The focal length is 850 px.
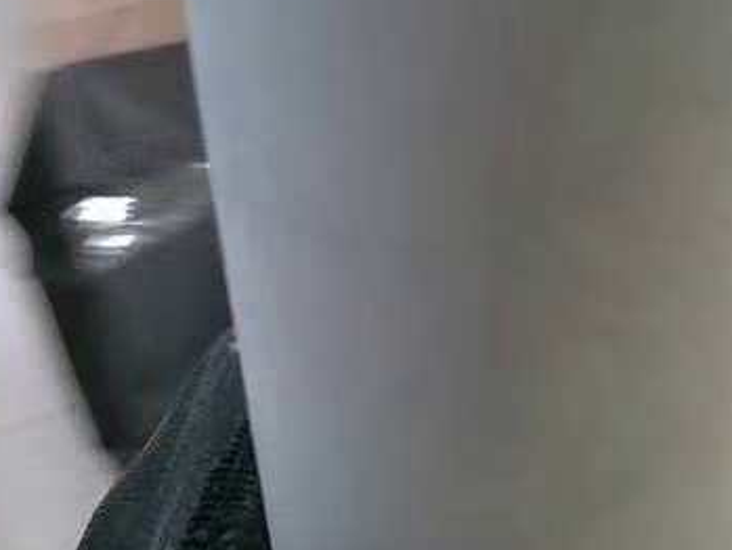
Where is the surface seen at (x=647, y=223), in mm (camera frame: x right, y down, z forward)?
(18, -3, 52)

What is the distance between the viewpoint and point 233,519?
62 millimetres

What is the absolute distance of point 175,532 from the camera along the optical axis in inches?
2.40

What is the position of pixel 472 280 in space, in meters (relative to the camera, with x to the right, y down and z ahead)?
(0.007, 0.000, 0.055)

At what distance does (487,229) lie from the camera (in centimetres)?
5.4

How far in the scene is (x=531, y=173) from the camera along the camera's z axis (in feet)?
0.17

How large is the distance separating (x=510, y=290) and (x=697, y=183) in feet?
0.04

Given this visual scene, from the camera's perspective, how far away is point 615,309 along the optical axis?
5.5 centimetres

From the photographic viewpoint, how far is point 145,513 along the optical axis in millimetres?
62

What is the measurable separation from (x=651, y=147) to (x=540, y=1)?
0.037ft

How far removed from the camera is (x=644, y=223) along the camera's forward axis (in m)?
0.05

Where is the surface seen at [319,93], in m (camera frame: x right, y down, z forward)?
(-0.003, -0.011, 0.052)

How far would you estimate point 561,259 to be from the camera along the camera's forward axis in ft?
0.18

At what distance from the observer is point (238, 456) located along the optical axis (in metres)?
0.07
